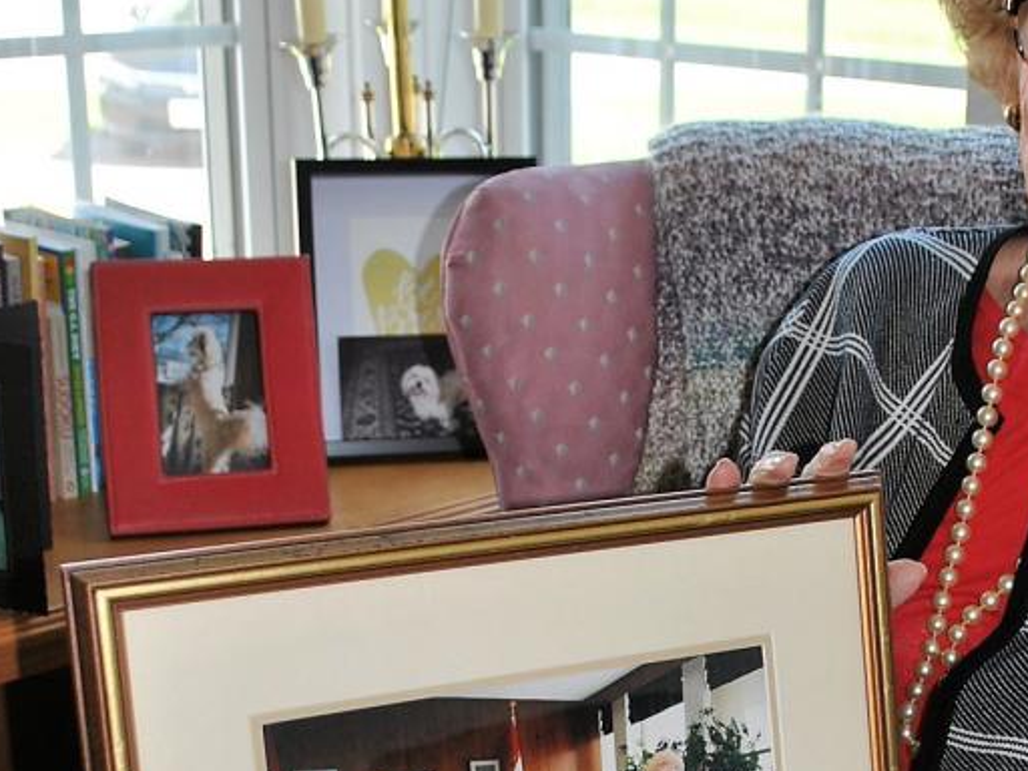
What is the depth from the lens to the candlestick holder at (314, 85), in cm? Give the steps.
Edge pixels: (292, 41), (329, 158)
Actual span across the line of sight ~ 14.8 cm
Span in the image = sqrt((329 - 292)**2 + (158 - 41)**2) = 123 px
Focal length ~ 1750 px
Distance = focal length * actual span / span in the image = 1750 * 14.8 / 123 = 210.6 cm
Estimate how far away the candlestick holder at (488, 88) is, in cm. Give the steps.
Edge pixels: (501, 35), (487, 157)
Actual span across the line of sight ~ 15.0 cm
Span in the image = sqrt((501 - 487)**2 + (157 - 35)**2) = 123 px
Distance = focal length * actual span / span in the image = 1750 * 15.0 / 123 = 213.4 cm
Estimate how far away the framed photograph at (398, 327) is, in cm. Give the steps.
Edge pixels: (411, 158), (411, 459)
Actual span across the line of sight ~ 32.3 cm
Span in the image = 459 - 158 = 301 px
Distance = focal length * actual span / span in the image = 1750 * 32.3 / 301 = 187.8 cm
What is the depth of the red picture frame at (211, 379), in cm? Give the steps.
Edge pixels: (206, 260), (206, 532)
Actual span across the line of sight ~ 24.2 cm
Span in the image = 532 - 260 = 272 px
Distance = focal length * actual span / span in the image = 1750 * 24.2 / 272 = 155.7 cm
